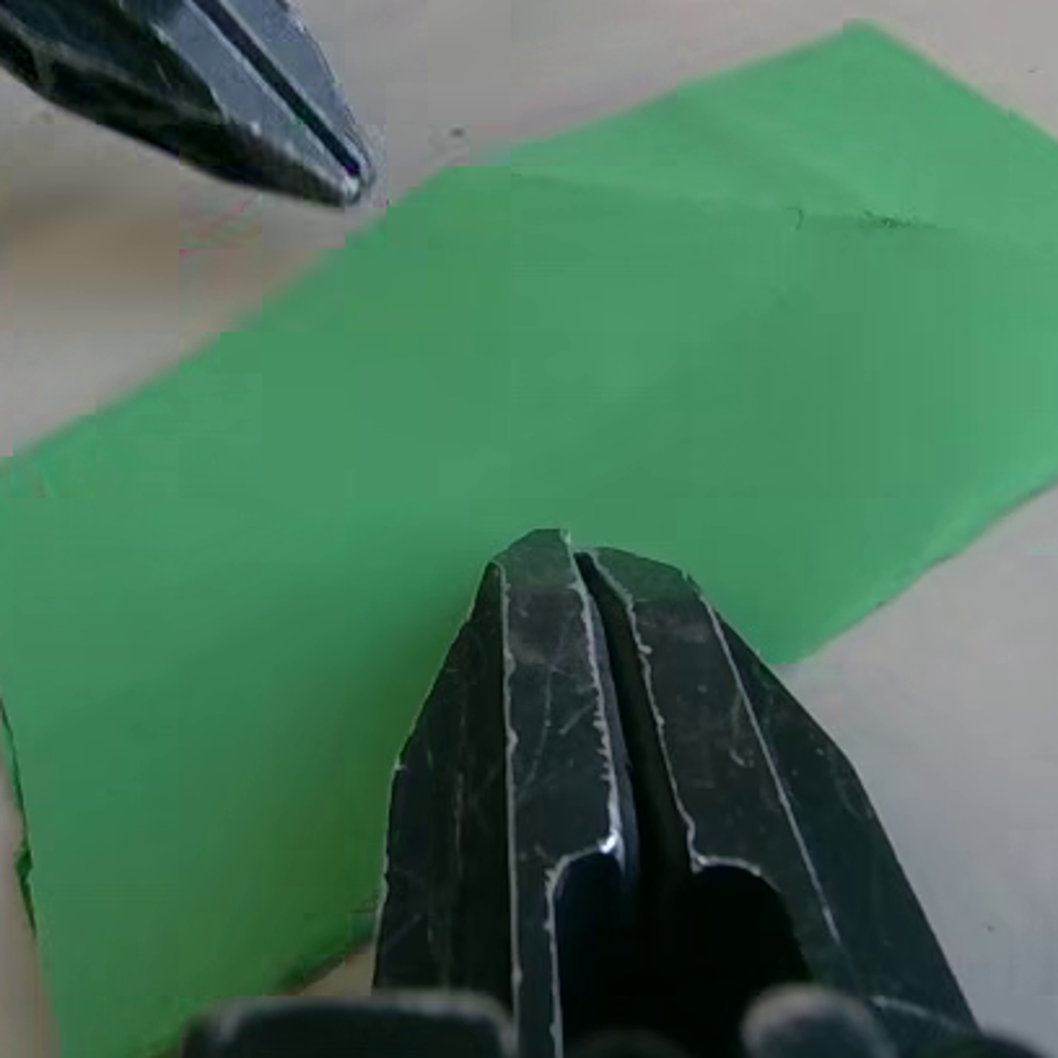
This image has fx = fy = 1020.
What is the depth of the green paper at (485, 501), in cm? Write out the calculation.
Real span ~ 14.8 cm
Opposite edges: (22, 796), (1051, 142)
Span in pixels = sqrt((1051 - 22)**2 + (796 - 142)**2) = 1219 px
Depth = focal length * real span / span in pixels = 1020 * 14.8 / 1219 = 12.4 cm
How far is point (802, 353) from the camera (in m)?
0.12
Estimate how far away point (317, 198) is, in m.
0.13
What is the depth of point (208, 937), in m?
0.09
